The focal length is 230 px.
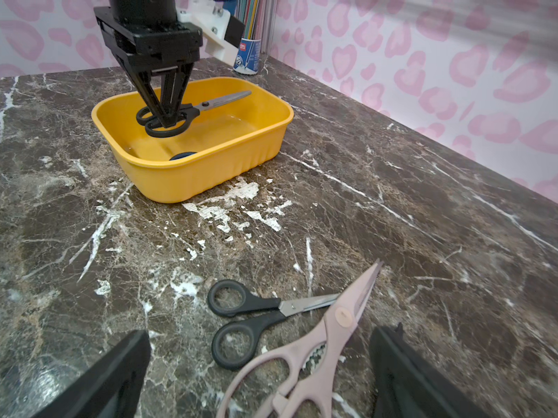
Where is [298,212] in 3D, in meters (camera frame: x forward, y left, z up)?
(0.304, -0.023, -0.004)

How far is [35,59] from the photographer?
434mm

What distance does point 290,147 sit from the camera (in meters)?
0.408

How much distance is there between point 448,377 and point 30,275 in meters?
0.368

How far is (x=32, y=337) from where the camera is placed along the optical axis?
16.0 centimetres

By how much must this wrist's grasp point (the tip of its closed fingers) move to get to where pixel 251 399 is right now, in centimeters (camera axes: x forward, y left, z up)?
(7.3, 1.1, -7.7)

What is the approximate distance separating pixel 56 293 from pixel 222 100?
0.300 m

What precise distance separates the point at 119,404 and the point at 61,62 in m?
0.675

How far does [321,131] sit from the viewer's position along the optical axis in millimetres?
464

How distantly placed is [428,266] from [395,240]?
4.2 centimetres

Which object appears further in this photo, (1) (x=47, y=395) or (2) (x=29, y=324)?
(2) (x=29, y=324)

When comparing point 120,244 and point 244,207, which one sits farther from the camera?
point 244,207

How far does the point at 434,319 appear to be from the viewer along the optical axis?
242 mm

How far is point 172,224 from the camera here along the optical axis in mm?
252

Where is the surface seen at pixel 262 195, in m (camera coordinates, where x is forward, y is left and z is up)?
(0.312, 0.023, 0.017)

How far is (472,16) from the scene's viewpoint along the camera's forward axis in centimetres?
45.5

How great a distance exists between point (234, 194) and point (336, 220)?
0.135m

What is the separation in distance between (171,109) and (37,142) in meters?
0.216

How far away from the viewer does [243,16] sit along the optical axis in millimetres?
520

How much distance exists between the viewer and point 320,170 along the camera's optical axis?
37.7 centimetres

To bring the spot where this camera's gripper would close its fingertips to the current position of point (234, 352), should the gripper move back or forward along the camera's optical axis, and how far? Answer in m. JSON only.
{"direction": "forward", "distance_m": 0.090}

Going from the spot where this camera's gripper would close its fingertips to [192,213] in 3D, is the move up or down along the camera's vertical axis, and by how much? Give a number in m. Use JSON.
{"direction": "up", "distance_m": 0.046}

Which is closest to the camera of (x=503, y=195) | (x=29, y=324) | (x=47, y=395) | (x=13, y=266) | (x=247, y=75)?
(x=47, y=395)

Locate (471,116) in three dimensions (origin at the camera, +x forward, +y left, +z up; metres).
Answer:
(0.502, -0.376, 0.170)

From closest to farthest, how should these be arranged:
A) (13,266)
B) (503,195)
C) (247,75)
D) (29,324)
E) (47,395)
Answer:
1. (47,395)
2. (29,324)
3. (13,266)
4. (503,195)
5. (247,75)

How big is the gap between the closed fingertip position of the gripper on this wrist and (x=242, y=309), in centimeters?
11.4

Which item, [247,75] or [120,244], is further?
[247,75]
